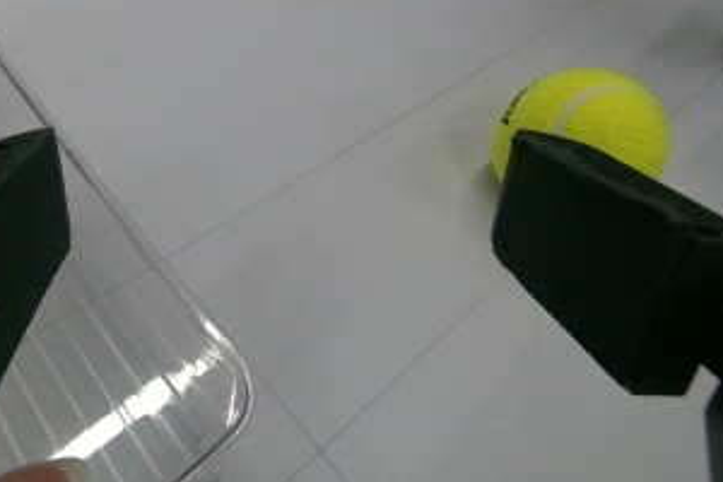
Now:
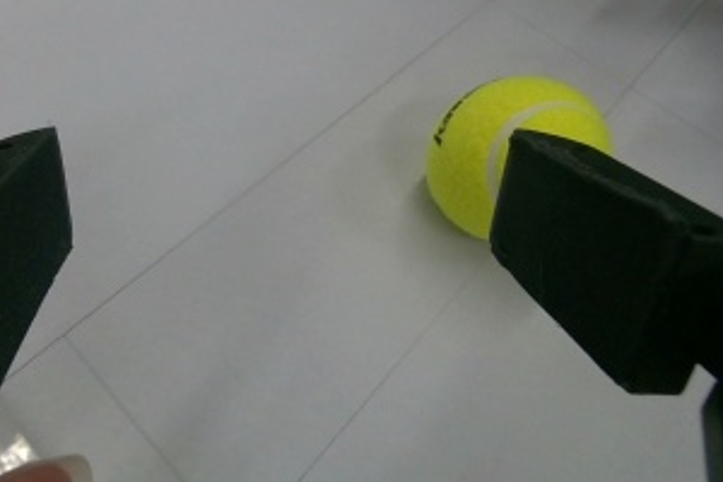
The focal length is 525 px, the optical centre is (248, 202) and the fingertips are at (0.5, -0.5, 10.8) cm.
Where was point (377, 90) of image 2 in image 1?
[442, 92]
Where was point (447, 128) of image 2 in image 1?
[514, 110]
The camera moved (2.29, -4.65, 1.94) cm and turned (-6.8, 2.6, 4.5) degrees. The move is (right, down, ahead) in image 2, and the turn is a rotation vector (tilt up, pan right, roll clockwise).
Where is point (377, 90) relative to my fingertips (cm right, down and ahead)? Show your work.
In image 1: (442, 92)
Lens distortion: small
Without the rotation = (442, 92) rotated by (6.8, -2.6, -4.5) degrees = (410, 13)
Shift in y = 13 - 90 = -77 px
Pixels from centre = 13 - 202 = -189 px
Depth = (focal length * move down - pixels from centre * move ahead) / shift = (525 * (-4.65) - (-189) * 1.94) / (-77) = (-2441.25 - (-366.66)) / (-77) = -2074.59 / (-77) = 26.9 cm
Right of the camera = (x - centre x) * depth / focal length = (377 - 248) * 26.9 / 525 = 6.6 cm
Down from the camera = (y - centre y) * depth / focal length = (90 - 202) * 26.9 / 525 = -5.7 cm
Offset = (right, down, depth) - fingertips = (6.6, -5.7, 26.9) - (0.5, -0.5, 10.8) = (6.1, -5.2, 16.1) cm
Between the fingers? no
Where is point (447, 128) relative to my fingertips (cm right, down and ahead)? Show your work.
In image 1: (514, 110)
Lens distortion: small
Without the rotation = (514, 110) rotated by (6.8, -2.6, -4.5) degrees = (482, 27)
Shift in y = 27 - 128 = -101 px
Pixels from centre = 27 - 202 = -175 px
Depth = (focal length * move down - pixels from centre * move ahead) / shift = (525 * (-4.65) - (-175) * 1.94) / (-101) = (-2441.25 - (-339.5)) / (-101) = -2101.75 / (-101) = 20.8 cm
Right of the camera = (x - centre x) * depth / focal length = (447 - 248) * 20.8 / 525 = 7.9 cm
Down from the camera = (y - centre y) * depth / focal length = (128 - 202) * 20.8 / 525 = -2.9 cm
Offset = (right, down, depth) - fingertips = (7.9, -2.9, 20.8) - (0.5, -0.5, 10.8) = (7.4, -2.4, 10.0) cm
Between the fingers? no
